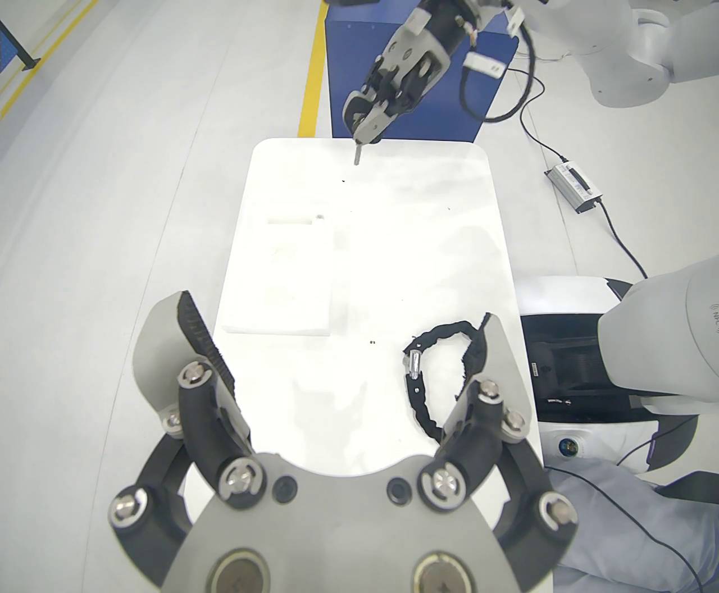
**How much distance lies between the point at [338, 304] and the blue bin @ [348, 84], point to point in inches? Digits only.**
21.5

**How much greater is the camera distance to the point at [87, 218] than to the blue bin @ [348, 84] in inches? Digits only.**
27.4

**Would the point at [507, 135] be farther from the viewpoint than the point at [425, 515]?**
Yep

**how far away is the point at [142, 428] from the camera in this shot
I need it in inches. Digits only.**
38.5

**I want the depth gap: how far behind the point at [444, 35] is the point at [592, 167] in inches? Digits only.**
47.2

**Where along the depth axis is the point at [338, 304], counting from the camera in inches? Digits only.**
21.1

**For the log: distance between the point at [507, 135] and the point at [425, 515] in inches? Digits only.**
80.3

